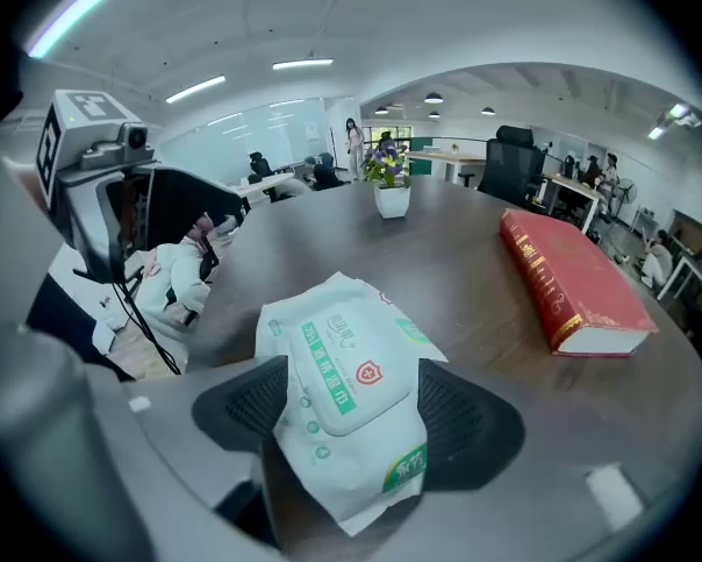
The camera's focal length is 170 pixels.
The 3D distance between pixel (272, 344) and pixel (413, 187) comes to 66.1 centimeters.
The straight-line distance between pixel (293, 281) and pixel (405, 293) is 15.8 centimeters.
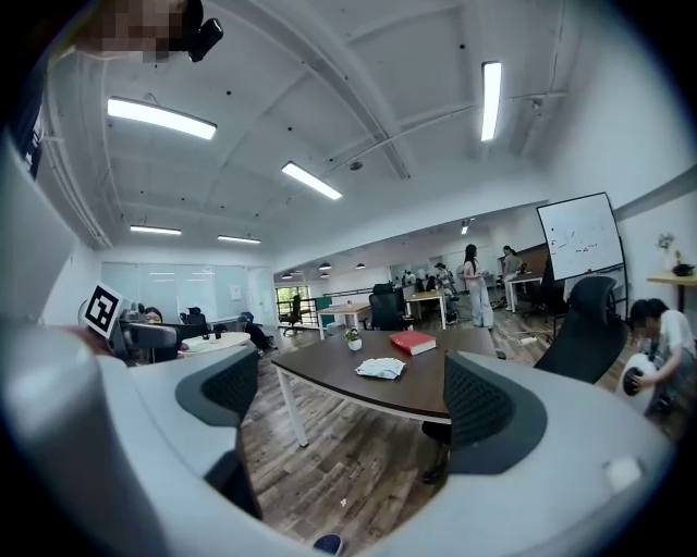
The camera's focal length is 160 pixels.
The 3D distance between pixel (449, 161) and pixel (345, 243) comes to 312.3 centimeters.
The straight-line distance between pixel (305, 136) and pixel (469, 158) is 329.7 centimeters.
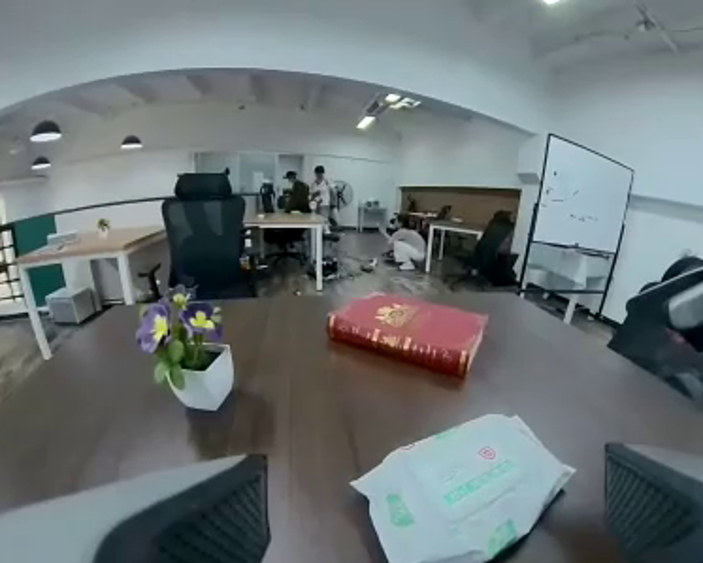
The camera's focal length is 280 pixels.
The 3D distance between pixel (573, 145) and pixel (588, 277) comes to 136.0 centimeters.
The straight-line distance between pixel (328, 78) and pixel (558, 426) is 320.7 centimeters.
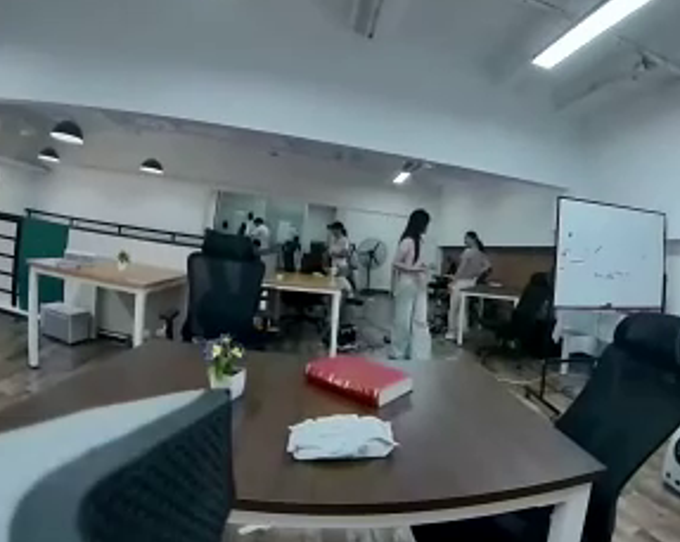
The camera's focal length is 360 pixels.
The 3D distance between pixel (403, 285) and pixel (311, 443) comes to 300.5 centimeters.
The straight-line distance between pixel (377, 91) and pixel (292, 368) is 317.1 centimeters.
